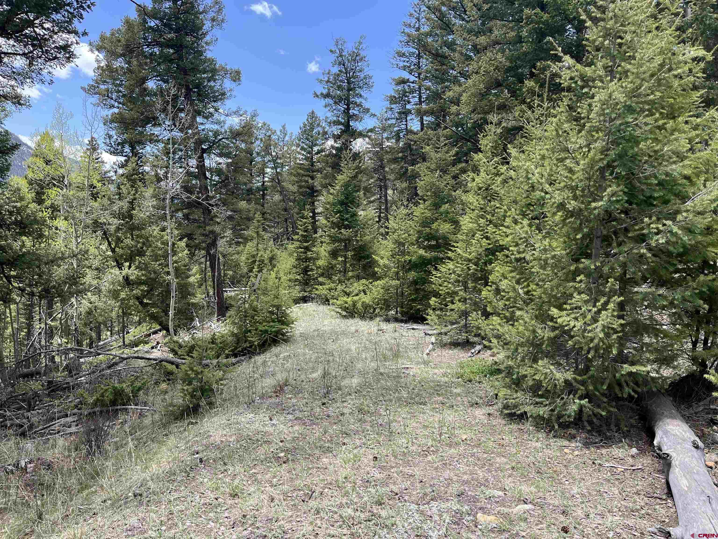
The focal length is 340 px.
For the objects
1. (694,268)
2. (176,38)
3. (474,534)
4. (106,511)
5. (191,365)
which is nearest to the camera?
(474,534)

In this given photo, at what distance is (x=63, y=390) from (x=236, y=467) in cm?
624

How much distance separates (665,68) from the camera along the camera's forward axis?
4.36m

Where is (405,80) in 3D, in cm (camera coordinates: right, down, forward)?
(366, -1482, 2658)

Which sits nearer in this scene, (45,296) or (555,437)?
(555,437)

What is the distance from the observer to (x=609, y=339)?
4543 millimetres

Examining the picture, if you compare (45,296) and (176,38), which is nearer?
(45,296)

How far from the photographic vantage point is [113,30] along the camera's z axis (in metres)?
16.1

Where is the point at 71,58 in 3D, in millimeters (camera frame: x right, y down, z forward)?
(-6447, -4727, 7586)

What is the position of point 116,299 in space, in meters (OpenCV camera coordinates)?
(-9.41, 1.17, 13.09)

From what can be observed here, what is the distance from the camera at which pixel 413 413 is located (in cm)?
611

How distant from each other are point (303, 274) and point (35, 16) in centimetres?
1925

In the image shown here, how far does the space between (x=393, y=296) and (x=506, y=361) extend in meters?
10.2

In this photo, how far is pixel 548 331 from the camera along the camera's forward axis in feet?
17.1

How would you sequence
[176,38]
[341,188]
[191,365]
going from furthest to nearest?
[341,188] → [176,38] → [191,365]

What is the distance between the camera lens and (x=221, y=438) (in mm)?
5344

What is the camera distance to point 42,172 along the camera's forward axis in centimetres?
1484

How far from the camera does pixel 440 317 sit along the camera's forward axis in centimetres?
1238

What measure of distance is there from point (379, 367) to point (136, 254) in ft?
35.7

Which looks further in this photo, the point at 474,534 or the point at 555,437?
the point at 555,437

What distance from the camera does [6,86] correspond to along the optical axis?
7652mm

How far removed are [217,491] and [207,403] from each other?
10.0ft

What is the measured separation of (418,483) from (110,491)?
3.87 meters
